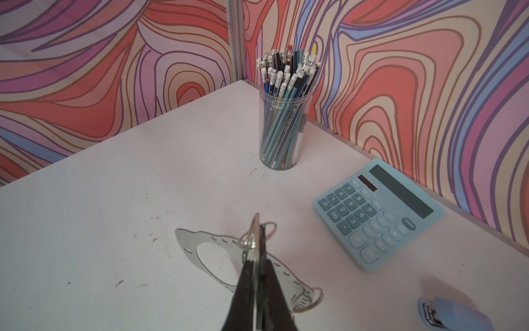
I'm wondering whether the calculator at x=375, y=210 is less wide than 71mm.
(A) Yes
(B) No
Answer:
B
